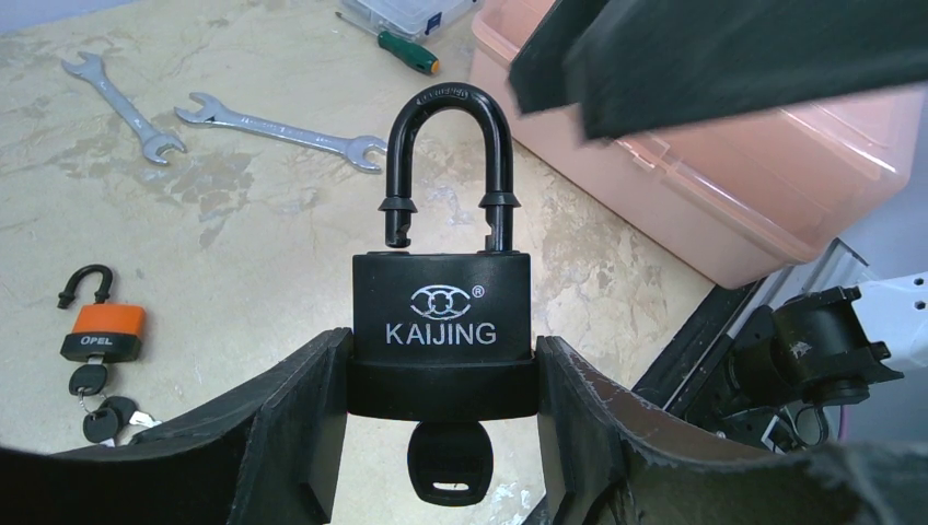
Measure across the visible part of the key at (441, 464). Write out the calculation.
True span ≈ 2.5 cm
Edges: (408, 464), (493, 464)
Apparent span = 493 - 408 = 85 px
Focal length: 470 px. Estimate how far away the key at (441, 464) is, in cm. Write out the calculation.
Depth = focal length * true span / apparent span = 470 * 2.5 / 85 = 13.8 cm
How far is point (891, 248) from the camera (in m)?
0.595
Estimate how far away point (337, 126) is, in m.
0.532
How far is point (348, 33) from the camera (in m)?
0.612
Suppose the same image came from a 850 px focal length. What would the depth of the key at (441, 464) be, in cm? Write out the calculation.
Depth = focal length * true span / apparent span = 850 * 2.5 / 85 = 25.0 cm
